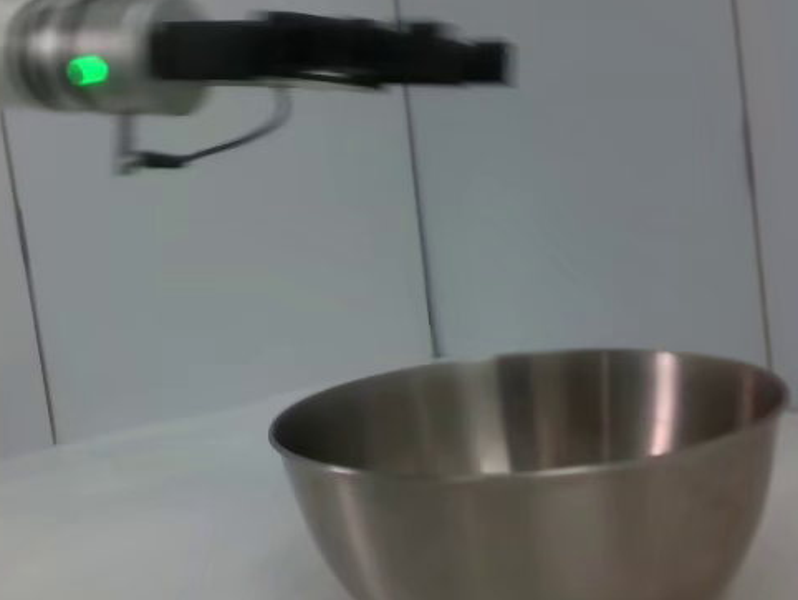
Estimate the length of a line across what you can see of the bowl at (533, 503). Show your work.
Actual size ~ 17.7 cm
Edge pixels: (307, 521), (766, 492)
Size in the image = sqrt((766 - 307)**2 + (521 - 492)**2) = 460 px
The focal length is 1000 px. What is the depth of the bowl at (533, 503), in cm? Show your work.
Depth = focal length * actual size / size in the image = 1000 * 17.7 / 460 = 38.5 cm
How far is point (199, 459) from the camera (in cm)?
75.8
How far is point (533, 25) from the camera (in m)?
0.82
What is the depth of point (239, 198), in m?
0.92
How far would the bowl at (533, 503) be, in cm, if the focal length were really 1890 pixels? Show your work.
Depth = focal length * actual size / size in the image = 1890 * 17.7 / 460 = 72.7 cm
